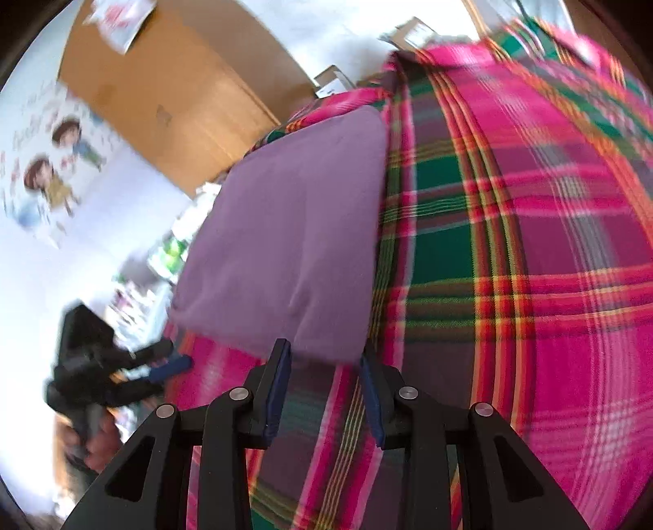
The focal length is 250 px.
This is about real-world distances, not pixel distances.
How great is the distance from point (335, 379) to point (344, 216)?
0.095 meters

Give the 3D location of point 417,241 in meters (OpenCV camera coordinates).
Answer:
(0.059, -0.025, 0.153)

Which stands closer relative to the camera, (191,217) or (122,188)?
(191,217)

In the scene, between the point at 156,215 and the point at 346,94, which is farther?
the point at 156,215

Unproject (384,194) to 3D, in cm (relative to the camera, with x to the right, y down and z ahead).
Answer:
(4.8, -7.0, 19.3)

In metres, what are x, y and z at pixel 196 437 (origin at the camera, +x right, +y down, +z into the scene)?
(-0.043, 0.053, 0.065)

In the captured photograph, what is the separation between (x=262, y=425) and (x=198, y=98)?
1136 mm

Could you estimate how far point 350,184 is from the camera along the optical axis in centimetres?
15.3

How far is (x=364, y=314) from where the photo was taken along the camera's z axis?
0.380 ft

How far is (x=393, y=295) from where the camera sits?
145 mm

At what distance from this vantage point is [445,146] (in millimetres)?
181

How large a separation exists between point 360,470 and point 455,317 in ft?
0.309

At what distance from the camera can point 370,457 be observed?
4.11 inches

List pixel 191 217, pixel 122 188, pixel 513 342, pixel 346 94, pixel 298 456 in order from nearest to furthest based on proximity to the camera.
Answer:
pixel 513 342 → pixel 298 456 → pixel 346 94 → pixel 191 217 → pixel 122 188

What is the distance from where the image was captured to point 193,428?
0.214 feet

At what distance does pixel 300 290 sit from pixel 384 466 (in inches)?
4.11

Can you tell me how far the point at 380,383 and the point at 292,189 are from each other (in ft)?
0.496

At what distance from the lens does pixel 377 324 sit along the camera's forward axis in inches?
5.58

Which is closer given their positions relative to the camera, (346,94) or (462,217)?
(462,217)

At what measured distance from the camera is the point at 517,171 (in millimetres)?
129

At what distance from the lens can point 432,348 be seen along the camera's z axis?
117 mm

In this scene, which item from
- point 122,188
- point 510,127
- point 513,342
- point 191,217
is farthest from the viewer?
point 122,188

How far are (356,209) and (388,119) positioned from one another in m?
0.202
